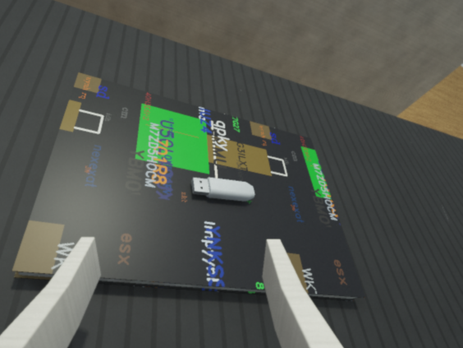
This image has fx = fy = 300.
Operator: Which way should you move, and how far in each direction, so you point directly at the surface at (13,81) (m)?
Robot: 0.139 m to the left, 0.060 m up
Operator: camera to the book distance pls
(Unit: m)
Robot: 0.203 m
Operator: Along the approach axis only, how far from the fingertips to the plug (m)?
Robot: 0.090 m
